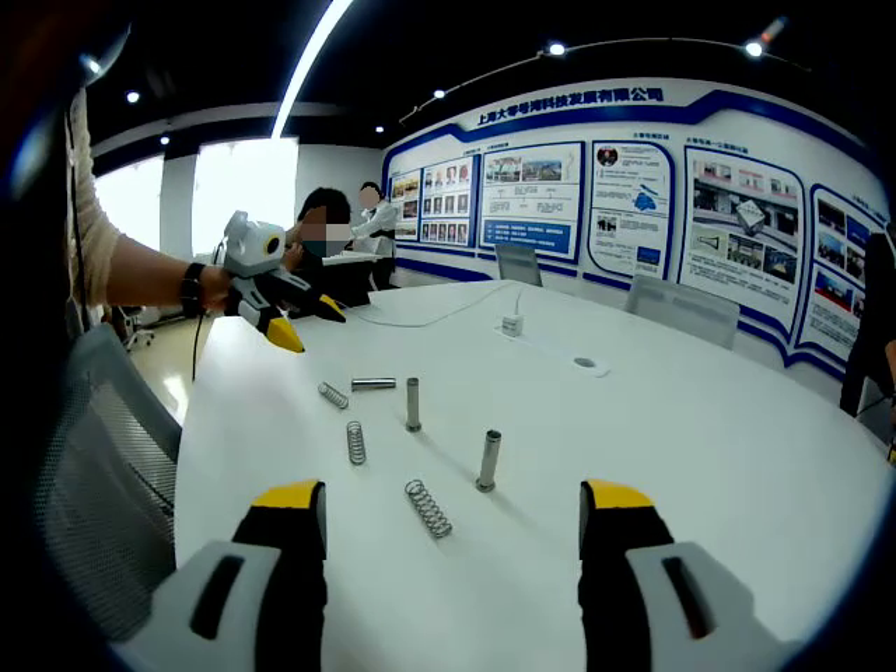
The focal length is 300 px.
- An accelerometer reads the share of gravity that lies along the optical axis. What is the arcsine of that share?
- 20°.
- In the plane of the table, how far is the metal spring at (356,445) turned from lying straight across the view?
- 70°.
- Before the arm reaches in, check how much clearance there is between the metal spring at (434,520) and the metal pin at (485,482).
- 4.1 centimetres.
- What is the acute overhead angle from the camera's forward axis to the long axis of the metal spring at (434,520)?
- 31°.
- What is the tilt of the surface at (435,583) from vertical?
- 90°.
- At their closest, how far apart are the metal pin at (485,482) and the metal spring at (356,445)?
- 10.3 centimetres.
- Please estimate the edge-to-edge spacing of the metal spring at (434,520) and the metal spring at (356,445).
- 4.9 centimetres.
